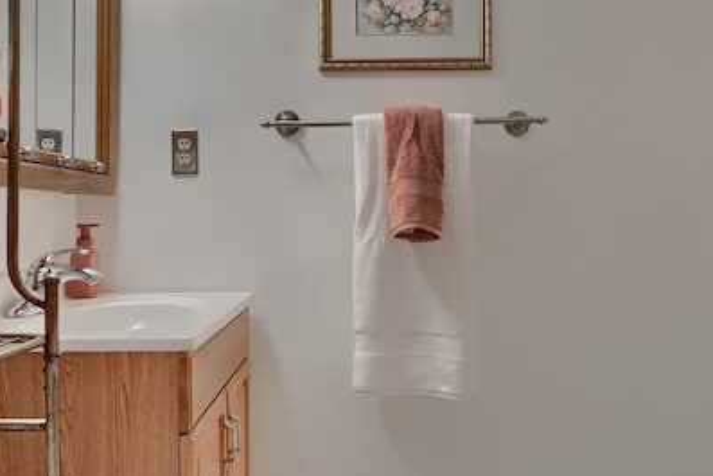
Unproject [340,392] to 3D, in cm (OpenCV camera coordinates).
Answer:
(-4, 41, 190)

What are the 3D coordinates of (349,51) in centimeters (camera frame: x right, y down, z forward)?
(-2, -50, 186)

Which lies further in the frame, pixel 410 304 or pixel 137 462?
pixel 410 304

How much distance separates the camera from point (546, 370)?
1888 mm

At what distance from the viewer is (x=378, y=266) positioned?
5.73ft

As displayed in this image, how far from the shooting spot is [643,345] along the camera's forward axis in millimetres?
1882

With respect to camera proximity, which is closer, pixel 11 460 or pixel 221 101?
pixel 11 460

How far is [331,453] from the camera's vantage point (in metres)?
1.90

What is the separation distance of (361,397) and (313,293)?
0.31 m

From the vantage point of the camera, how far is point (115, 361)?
122 centimetres

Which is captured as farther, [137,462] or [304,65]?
[304,65]

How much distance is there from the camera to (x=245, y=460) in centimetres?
183

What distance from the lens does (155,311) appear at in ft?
5.70

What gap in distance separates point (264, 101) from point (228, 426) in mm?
844

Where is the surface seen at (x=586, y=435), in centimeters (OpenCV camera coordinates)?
(61, 52, 189)

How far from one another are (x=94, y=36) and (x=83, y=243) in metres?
0.53

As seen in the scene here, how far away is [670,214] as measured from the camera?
6.14 ft

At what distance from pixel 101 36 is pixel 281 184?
599 millimetres

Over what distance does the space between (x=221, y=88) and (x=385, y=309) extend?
2.40 feet

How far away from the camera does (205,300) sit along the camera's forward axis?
1762 millimetres

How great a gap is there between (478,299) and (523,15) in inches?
30.0
